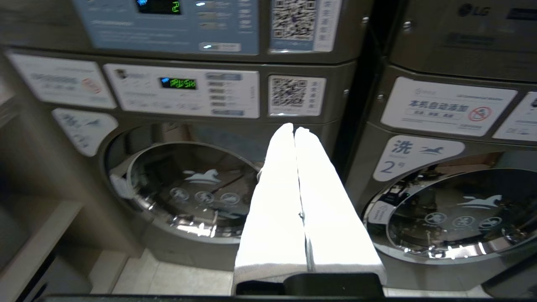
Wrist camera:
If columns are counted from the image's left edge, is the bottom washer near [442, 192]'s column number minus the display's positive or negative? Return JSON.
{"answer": "positive"}

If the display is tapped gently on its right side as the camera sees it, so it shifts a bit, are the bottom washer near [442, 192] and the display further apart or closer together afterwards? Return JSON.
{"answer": "further apart"}

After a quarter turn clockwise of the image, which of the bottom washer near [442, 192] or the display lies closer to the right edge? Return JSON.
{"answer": "the display"}

